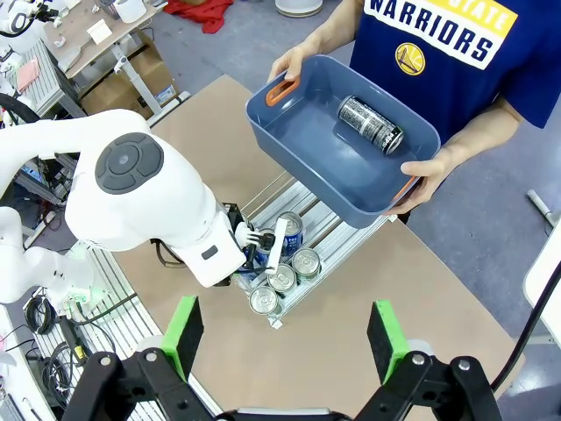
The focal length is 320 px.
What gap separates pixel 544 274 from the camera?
0.630 m

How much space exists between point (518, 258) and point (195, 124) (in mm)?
1749

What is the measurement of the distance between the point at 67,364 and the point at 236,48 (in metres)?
2.273

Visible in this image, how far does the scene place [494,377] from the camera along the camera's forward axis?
0.556 m

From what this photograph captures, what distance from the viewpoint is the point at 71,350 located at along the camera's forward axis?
2.522 feet

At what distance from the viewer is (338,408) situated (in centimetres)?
58.9

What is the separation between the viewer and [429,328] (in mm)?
623

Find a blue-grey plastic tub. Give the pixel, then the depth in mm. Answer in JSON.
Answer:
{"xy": [299, 132], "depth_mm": 581}

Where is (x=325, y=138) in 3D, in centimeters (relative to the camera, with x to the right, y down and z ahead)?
(8.5, -14.9, 57.0)

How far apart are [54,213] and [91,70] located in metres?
1.050

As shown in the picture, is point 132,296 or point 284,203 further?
point 132,296

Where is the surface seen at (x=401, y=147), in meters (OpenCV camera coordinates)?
(0.217, -0.125, 0.525)

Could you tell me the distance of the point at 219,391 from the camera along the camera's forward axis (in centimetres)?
62.8

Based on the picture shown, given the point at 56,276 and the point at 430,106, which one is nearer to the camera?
the point at 430,106

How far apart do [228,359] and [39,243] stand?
79.13 inches

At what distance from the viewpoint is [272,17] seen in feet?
7.385

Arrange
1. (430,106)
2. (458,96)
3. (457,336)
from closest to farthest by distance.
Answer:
(458,96) < (430,106) < (457,336)

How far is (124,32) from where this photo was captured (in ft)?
4.123
